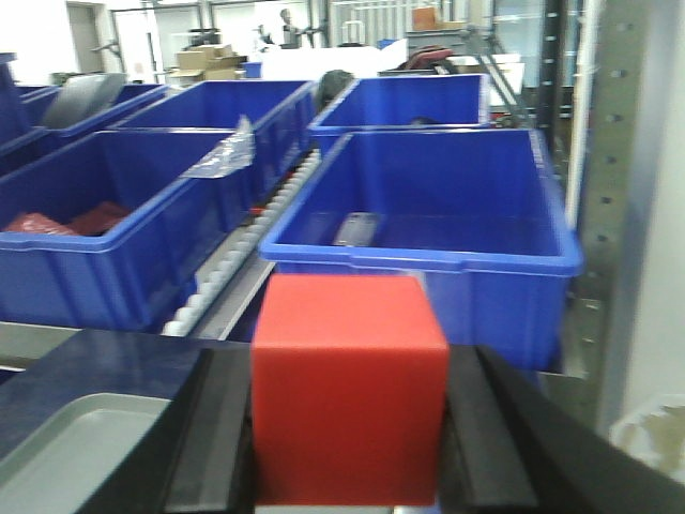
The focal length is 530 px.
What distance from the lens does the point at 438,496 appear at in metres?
0.096

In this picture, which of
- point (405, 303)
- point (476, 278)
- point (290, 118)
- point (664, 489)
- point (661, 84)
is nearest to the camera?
point (664, 489)

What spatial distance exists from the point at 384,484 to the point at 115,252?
0.665 m

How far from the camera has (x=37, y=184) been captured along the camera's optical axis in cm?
97.1

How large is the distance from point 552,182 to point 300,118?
32.18 inches

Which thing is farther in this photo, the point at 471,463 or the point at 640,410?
the point at 640,410

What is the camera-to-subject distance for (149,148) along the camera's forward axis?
43.66 inches

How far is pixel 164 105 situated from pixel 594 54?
102.8cm

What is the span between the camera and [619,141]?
25.17 inches

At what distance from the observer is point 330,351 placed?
0.085 meters

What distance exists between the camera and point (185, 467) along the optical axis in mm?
76

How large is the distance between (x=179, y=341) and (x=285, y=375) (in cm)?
63.8

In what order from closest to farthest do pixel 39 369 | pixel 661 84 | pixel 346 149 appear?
pixel 39 369 → pixel 661 84 → pixel 346 149

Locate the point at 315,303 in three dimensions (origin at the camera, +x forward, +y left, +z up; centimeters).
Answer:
(10.0, 0.5, -1.2)

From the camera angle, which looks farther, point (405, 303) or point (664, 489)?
point (405, 303)

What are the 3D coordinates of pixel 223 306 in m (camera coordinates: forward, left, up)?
(0.769, 0.173, -0.100)

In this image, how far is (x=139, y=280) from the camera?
29.24 inches

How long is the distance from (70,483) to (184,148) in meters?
0.749

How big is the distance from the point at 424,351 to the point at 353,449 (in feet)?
0.077

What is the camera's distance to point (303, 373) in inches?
3.38

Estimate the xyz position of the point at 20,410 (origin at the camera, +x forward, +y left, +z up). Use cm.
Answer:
(57.1, 34.4, -18.5)

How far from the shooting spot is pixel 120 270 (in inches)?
27.79
